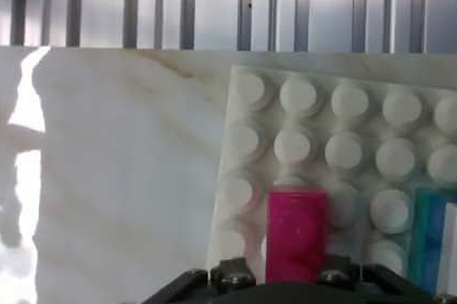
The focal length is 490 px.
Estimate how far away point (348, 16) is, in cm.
34.1
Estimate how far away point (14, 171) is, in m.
0.342
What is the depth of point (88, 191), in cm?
34.0
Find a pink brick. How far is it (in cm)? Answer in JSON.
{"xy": [296, 210], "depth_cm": 20.4}
